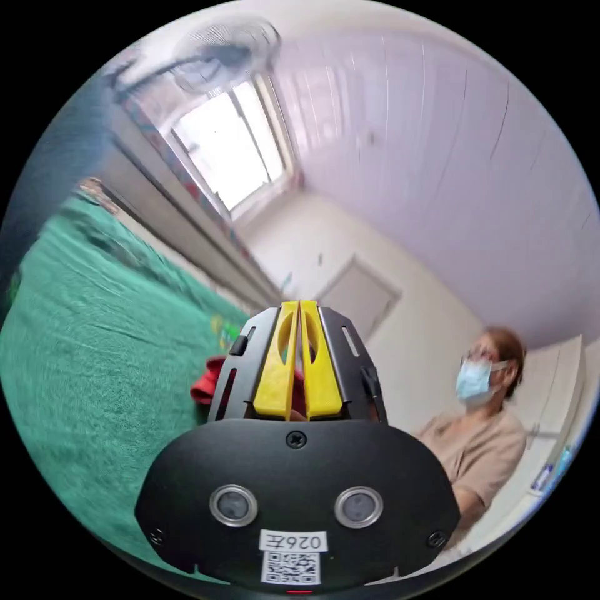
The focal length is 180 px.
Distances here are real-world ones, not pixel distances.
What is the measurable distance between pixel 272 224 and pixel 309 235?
127.6cm

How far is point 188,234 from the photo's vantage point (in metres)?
1.477

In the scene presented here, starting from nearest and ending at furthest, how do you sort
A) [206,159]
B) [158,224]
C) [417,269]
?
[158,224] < [206,159] < [417,269]

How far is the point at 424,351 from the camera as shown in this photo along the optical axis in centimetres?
345.4

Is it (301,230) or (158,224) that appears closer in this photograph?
(158,224)

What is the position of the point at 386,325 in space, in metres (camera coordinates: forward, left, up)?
(3.807, -1.965, -0.443)

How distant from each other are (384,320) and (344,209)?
359.5 centimetres

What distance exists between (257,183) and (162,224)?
178.40 inches

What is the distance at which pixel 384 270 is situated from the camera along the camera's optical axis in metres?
4.238

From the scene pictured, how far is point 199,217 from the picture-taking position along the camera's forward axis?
1435 mm

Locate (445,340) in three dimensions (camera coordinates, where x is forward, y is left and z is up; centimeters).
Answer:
(341.4, -350.7, -85.0)

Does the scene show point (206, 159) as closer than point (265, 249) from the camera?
Yes

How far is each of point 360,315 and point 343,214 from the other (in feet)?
10.337

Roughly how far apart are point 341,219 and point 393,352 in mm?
3952

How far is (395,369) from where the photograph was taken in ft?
11.276

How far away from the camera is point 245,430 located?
4.8 centimetres

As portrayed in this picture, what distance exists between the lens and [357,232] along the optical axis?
466.7cm

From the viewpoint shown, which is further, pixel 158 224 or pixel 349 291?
pixel 349 291

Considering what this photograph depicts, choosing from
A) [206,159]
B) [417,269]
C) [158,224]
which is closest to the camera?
[158,224]

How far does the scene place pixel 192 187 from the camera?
116.6 cm

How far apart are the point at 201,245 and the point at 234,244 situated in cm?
42.9

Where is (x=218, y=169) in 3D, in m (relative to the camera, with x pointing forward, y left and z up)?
(3.413, 2.136, 3.486)

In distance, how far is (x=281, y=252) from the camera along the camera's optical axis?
15.666 ft
